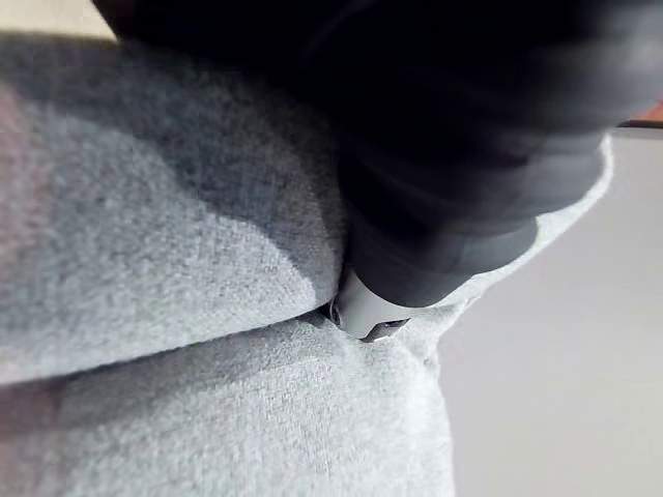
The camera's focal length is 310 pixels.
What distance separates the spot at (68,132) from the camera? In meters, please.
around 0.050 meters
ok so the spot at (138,324) and the spot at (305,429), which one is further away from the camera in this shot
the spot at (305,429)
Please verify whether the lens is less than 0.039 meters from the grey cushion at (156,260). Reply YES or NO.
NO
If I drew a straight line from the grey cushion at (156,260) to the spot at (436,258), how long would it be? In meters, please.
around 0.053 meters
Calculate the distance from the spot at (138,324) to the spot at (313,263). In meters, please.
around 0.035 meters
How far is the spot at (436,258) from me, looking through this camera? In meters, please.
around 0.064 meters
